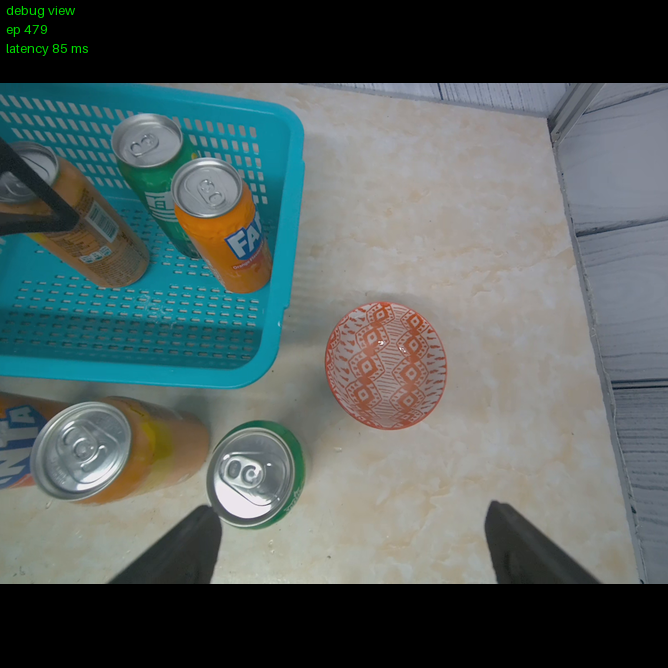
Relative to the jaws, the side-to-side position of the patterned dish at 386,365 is 3.2 centimeters right.
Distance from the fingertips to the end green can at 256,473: 10.5 centimeters.
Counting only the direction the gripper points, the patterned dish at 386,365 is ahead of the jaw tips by 20.5 centimeters.
